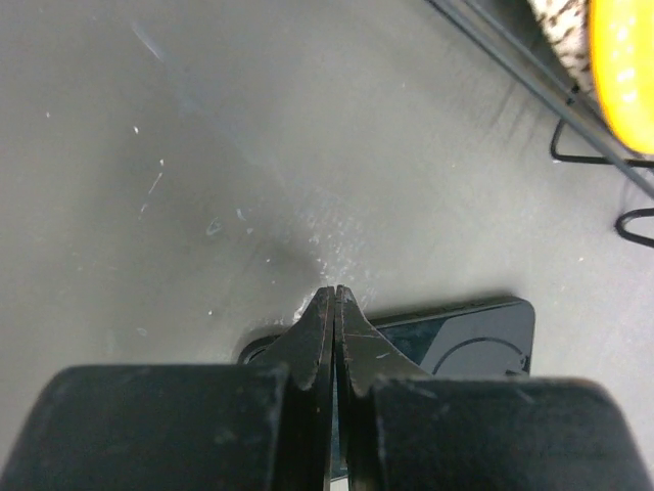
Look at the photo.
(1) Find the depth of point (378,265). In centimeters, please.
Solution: 17.0 cm
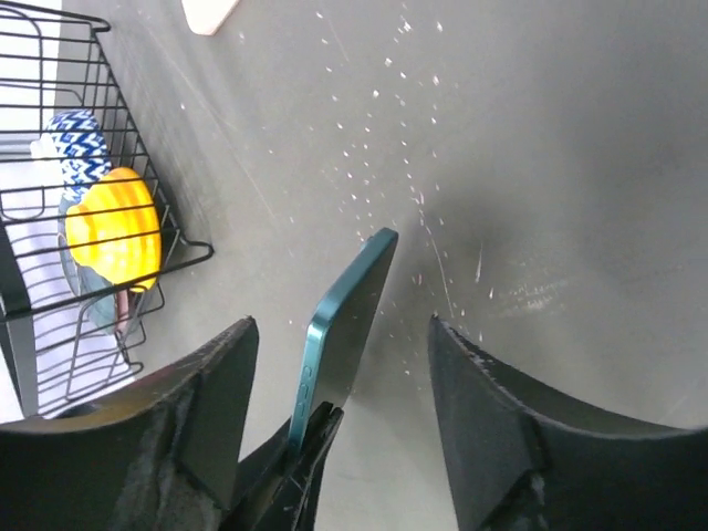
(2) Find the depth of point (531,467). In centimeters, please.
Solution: 6.7 cm
